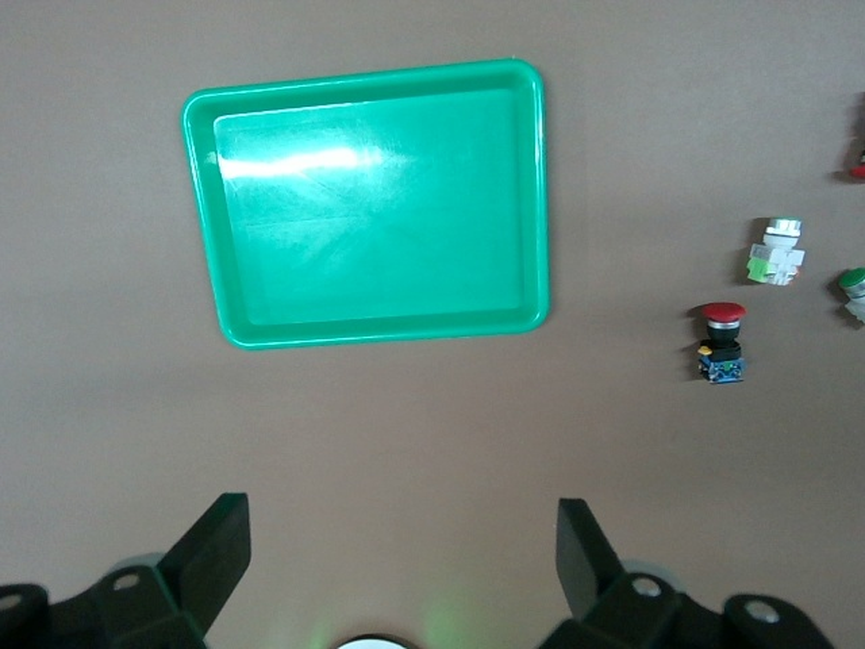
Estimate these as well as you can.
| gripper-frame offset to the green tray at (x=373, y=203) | left: 53 mm, up: 157 mm, forward: 374 mm |
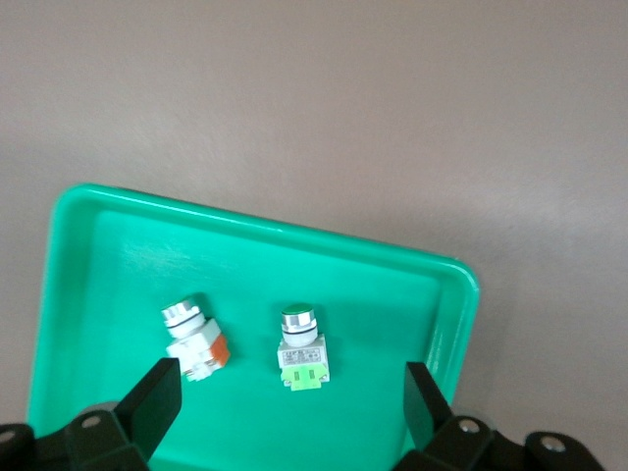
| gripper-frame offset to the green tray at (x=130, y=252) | left: 147 mm, up: 38 mm, forward: 156 mm |
